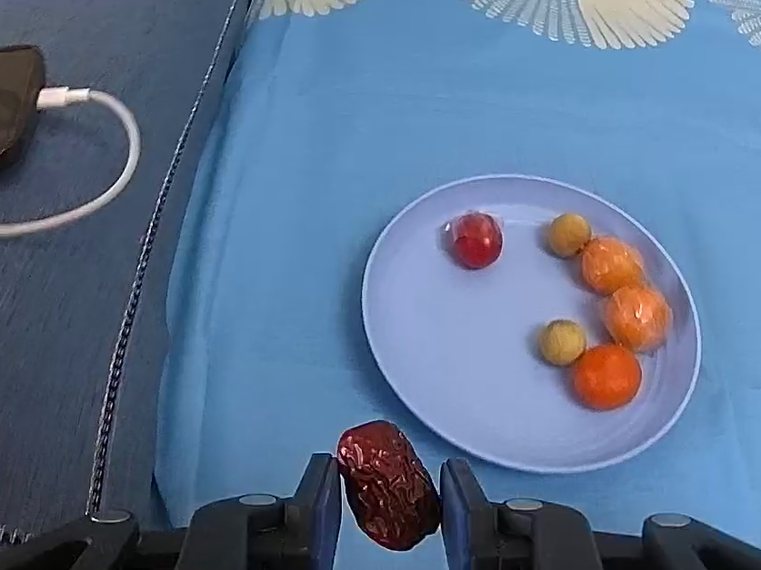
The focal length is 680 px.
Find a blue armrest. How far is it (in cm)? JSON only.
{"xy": [48, 200], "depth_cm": 25.7}
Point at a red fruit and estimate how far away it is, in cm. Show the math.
Pixel: (475, 238)
Opposite edges: (465, 214), (483, 269)
Size in the image = sqrt((483 - 465)^2 + (269 - 214)^2) = 58 px
Actual size ≈ 3.5 cm
Distance from the camera = focal length * actual size / size in the image = 680 * 3.5 / 58 = 41.0 cm
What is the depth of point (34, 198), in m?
0.253
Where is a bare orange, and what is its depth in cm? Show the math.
Pixel: (606, 375)
Opposite edges: (580, 403), (631, 352)
Size in the image = sqrt((631 - 580)^2 + (403 - 352)^2) = 72 px
Actual size ≈ 4.0 cm
Distance from the camera = focal length * actual size / size in the image = 680 * 4.0 / 72 = 37.8 cm
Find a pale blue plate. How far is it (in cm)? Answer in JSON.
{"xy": [423, 338], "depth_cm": 37.8}
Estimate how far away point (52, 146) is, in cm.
26.7
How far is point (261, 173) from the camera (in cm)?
44.3
